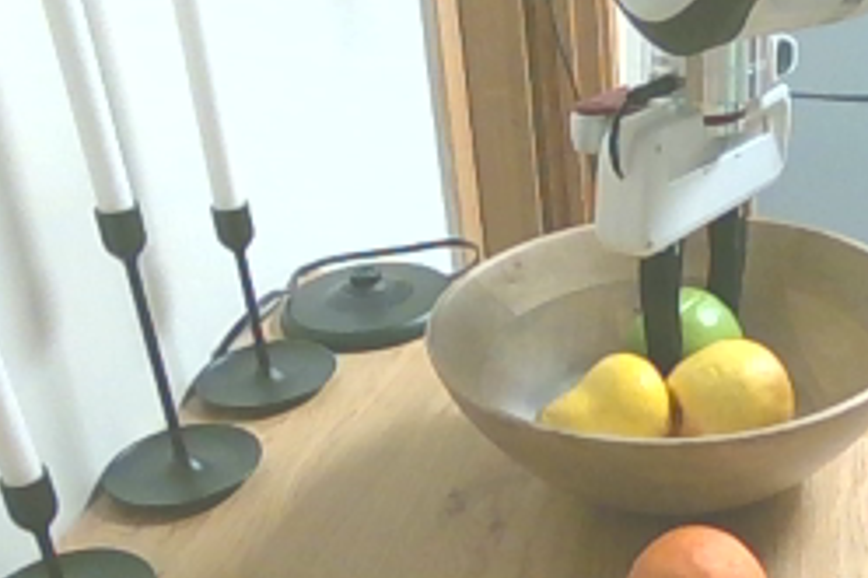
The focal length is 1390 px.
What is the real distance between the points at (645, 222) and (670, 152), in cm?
4.7
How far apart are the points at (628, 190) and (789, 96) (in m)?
0.18
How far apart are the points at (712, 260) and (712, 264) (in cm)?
0.3
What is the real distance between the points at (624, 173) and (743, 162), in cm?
12.9
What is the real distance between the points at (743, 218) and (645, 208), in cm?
14.9
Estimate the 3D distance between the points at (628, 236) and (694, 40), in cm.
14.5
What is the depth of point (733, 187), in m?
0.89
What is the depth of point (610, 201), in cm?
80.7
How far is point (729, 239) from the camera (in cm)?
93.1
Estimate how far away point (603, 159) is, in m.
0.80
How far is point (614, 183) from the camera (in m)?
0.80
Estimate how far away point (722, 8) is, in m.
0.67
